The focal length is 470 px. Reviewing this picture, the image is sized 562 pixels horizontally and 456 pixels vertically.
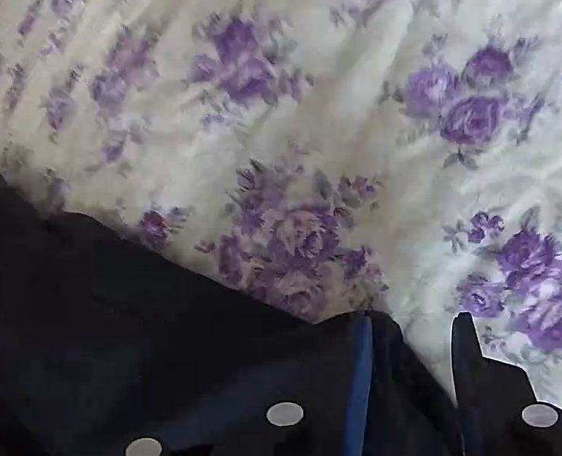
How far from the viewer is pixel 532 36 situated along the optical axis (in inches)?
5.67

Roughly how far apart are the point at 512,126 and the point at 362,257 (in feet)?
0.230

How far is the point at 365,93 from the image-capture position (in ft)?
0.577

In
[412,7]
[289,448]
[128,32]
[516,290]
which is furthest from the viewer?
[128,32]

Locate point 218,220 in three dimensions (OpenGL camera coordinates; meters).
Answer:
(-0.027, 0.003, -0.201)

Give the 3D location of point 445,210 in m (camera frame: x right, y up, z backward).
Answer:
(0.055, 0.006, -0.153)

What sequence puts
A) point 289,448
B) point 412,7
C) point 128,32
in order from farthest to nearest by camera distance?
point 128,32
point 412,7
point 289,448

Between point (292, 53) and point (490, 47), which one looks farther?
point (292, 53)

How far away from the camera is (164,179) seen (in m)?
0.225

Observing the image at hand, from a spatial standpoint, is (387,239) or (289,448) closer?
(289,448)

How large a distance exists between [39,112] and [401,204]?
290 millimetres

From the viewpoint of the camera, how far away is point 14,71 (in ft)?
1.215

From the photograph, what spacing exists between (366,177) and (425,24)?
6.6 centimetres

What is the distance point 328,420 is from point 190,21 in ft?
0.733

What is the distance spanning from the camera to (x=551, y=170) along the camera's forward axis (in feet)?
0.445

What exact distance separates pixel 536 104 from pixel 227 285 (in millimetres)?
137

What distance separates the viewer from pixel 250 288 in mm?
186

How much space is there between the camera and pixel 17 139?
33.2 cm

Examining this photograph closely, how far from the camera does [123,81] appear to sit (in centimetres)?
26.2

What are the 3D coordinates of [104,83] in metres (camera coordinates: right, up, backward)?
(-0.116, 0.087, -0.274)

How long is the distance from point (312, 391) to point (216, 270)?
0.374 feet

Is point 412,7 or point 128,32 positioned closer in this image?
point 412,7

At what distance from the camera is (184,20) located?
0.242 meters
